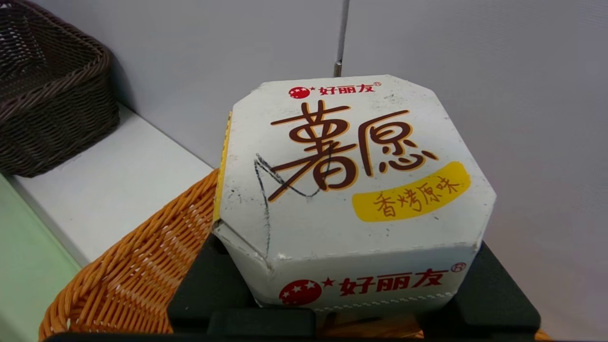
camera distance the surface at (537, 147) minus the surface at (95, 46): -22 centimetres
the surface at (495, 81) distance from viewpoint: 14 centimetres
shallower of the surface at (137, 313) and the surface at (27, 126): the surface at (137, 313)
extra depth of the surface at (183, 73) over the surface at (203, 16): 7 centimetres
